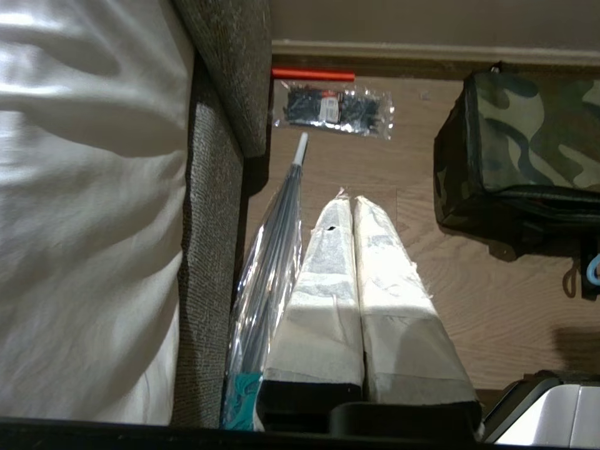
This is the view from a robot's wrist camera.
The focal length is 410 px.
the point at (531, 23) z-depth ... 66 cm
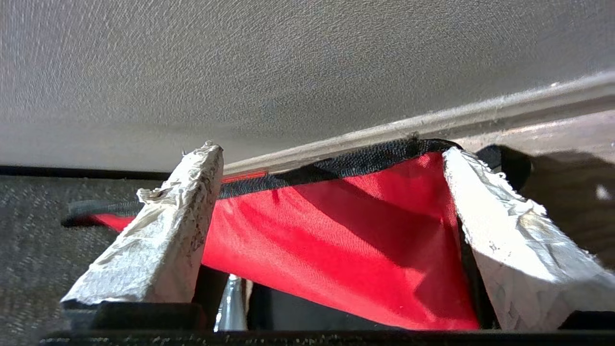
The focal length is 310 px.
the point at (38, 84) z-depth ... 21 cm
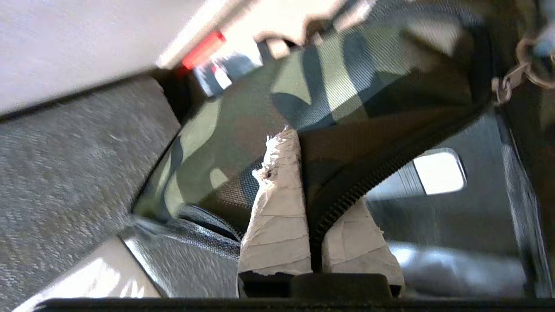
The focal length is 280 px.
the point at (210, 278) z-depth ... 66 cm
